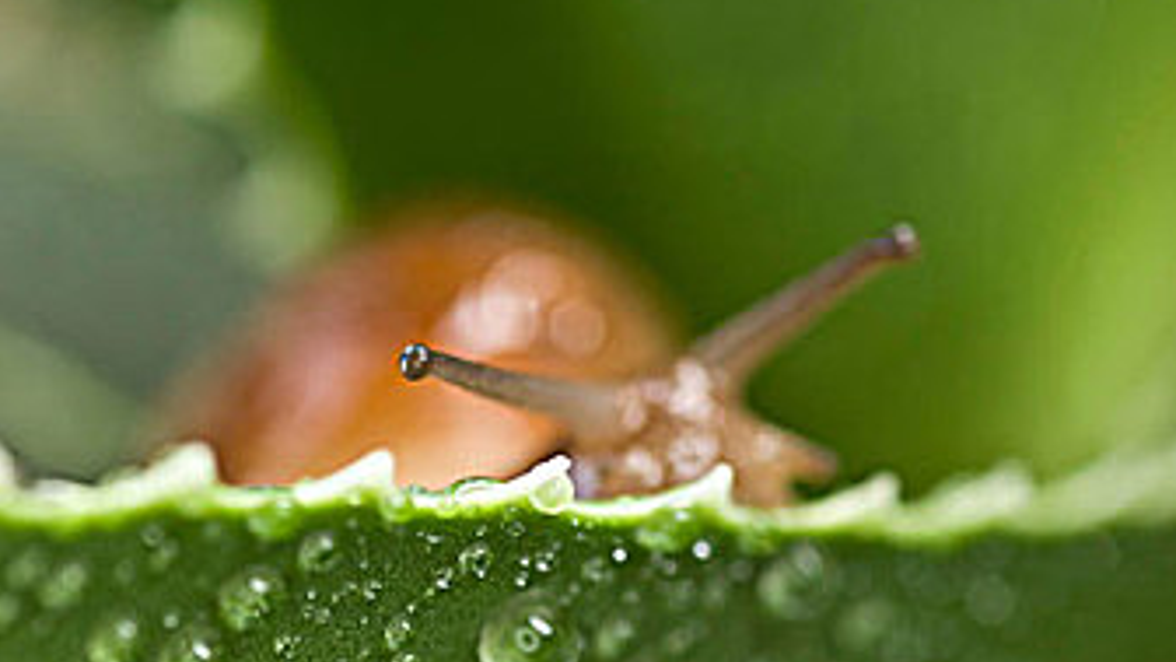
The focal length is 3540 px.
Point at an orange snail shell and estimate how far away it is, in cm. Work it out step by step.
Pixel: (428, 299)
Endpoints: (166, 429), (638, 281)
Size in the image = √((638 - 166)² + (429 - 281)²) = 495 px
Actual size ≈ 1.9 cm
Distance from the camera = focal length × actual size / size in the image = 3540 × 1.9 / 495 = 13.6 cm
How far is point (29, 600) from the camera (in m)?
0.101
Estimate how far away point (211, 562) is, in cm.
10.2
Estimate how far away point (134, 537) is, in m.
0.102
